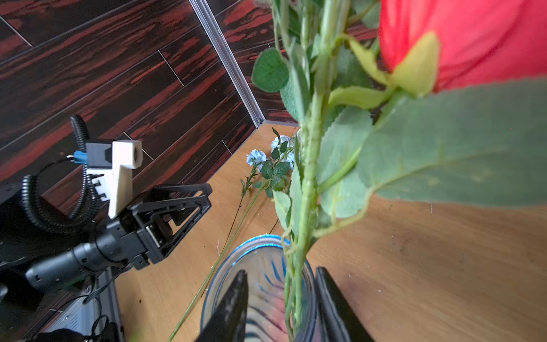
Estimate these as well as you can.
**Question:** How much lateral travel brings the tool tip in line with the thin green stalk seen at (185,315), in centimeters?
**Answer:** left 19.7 cm

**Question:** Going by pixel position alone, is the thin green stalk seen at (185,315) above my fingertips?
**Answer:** no

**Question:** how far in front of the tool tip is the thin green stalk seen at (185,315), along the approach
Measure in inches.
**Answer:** roughly 6.7 in

